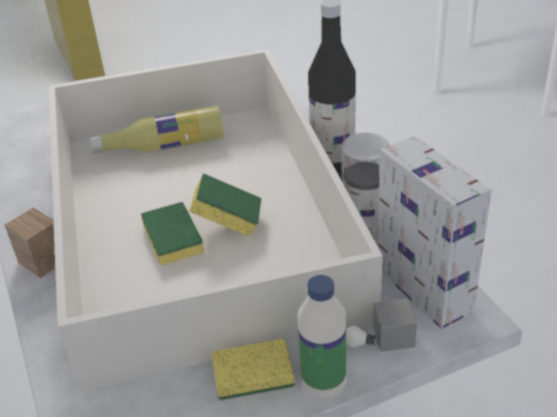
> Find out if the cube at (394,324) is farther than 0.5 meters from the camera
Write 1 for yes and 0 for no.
1
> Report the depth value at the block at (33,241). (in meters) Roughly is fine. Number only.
1.1
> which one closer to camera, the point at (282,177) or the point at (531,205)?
point at (282,177)
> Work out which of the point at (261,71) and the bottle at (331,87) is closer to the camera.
bottle at (331,87)
